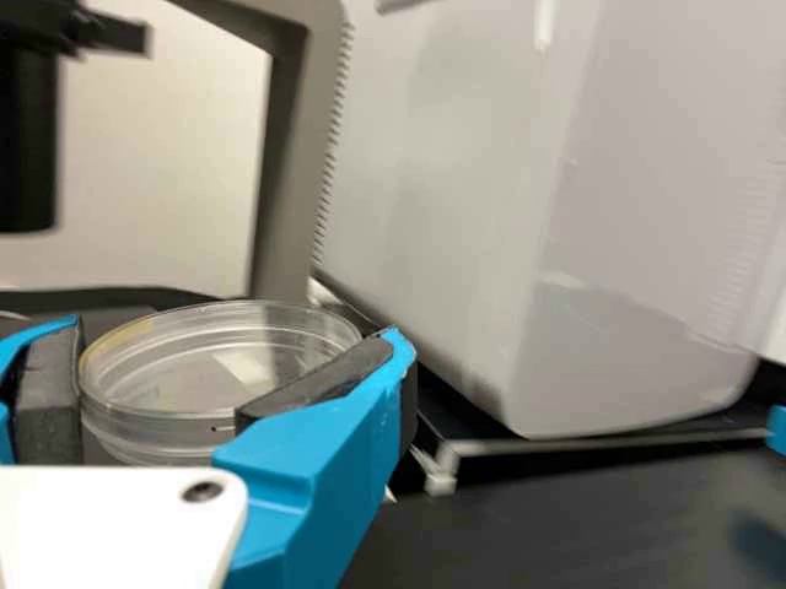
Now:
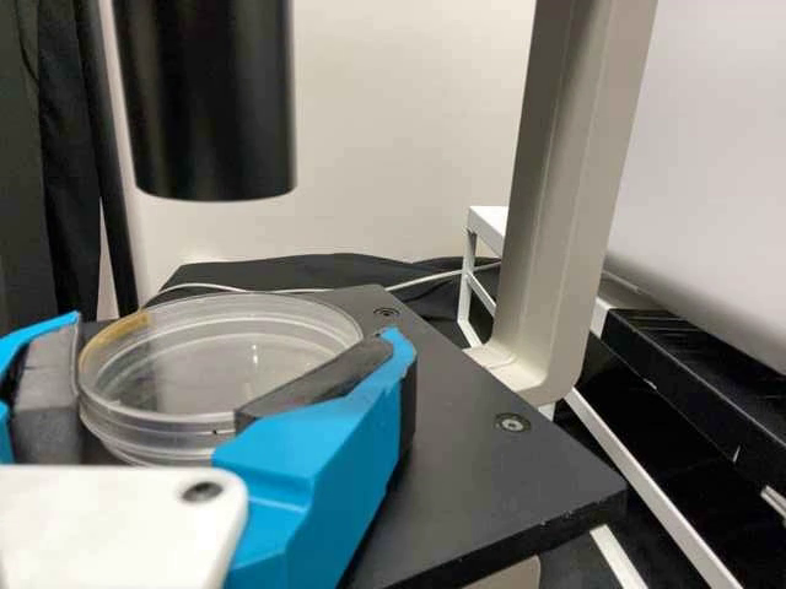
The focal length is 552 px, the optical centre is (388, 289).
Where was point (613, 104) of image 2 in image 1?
[304, 192]
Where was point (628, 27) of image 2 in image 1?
[310, 146]
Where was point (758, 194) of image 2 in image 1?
[419, 255]
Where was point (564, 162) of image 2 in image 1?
[276, 226]
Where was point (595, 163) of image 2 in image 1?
[295, 228]
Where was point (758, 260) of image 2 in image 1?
[421, 298]
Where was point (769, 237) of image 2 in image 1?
[425, 283]
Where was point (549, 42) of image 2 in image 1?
[266, 148]
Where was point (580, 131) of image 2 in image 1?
[285, 207]
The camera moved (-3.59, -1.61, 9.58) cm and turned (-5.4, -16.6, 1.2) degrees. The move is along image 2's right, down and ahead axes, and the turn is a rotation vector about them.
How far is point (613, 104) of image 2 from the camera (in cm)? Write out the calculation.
In image 1: (304, 192)
Lens distortion: small
Corrected for the turn = (304, 192) rotated by (5.4, 16.6, -1.2) degrees = (462, 137)
Disparity in x = 462 - 613 = -151 px
Pixels from centre = 462 - 388 = 74 px
Depth = (focal length * move right - pixels from centre * move ahead) / disparity = (552 * (-3.59) - 74 * 9.58) / (-151) = (-1981.68 - 708.92) / (-151) = -2690.6 / (-151) = 17.8 cm
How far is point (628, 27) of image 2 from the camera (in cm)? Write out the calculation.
In image 1: (310, 146)
Lens distortion: small
Corrected for the turn = (310, 146) rotated by (5.4, 16.6, -1.2) degrees = (468, 89)
Disparity in x = 468 - 628 = -160 px
Pixels from centre = 468 - 388 = 80 px
Depth = (focal length * move right - pixels from centre * move ahead) / disparity = (552 * (-3.59) - 80 * 9.58) / (-160) = (-1981.68 - 766.4) / (-160) = -2748.08 / (-160) = 17.2 cm
